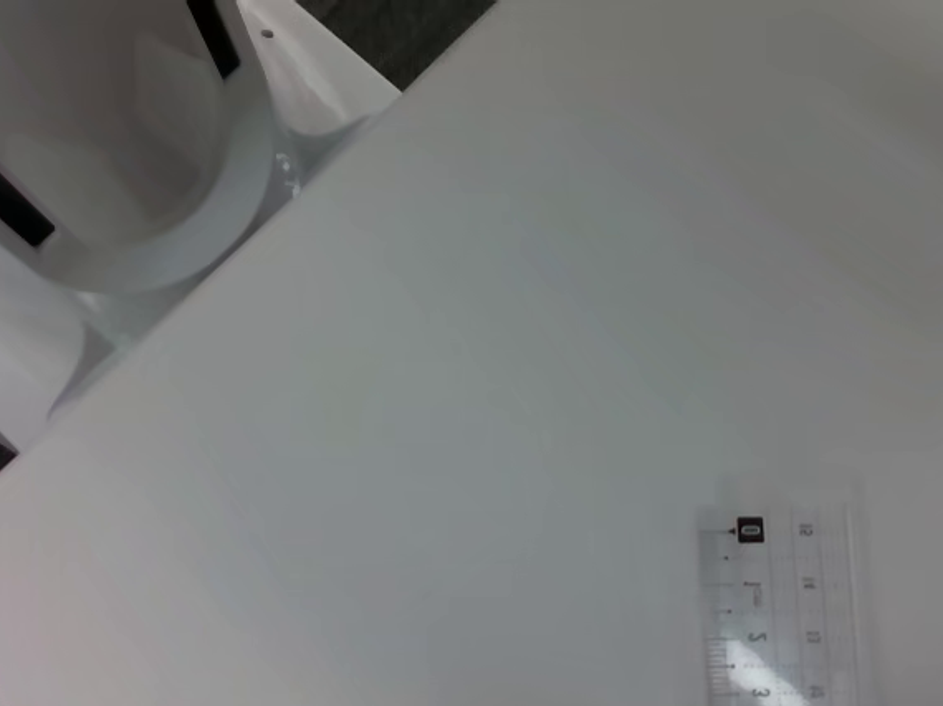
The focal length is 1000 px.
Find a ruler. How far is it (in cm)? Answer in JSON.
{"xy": [775, 546], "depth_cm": 20.6}
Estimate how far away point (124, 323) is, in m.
0.64
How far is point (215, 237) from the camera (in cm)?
60.1
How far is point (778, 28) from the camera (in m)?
0.24
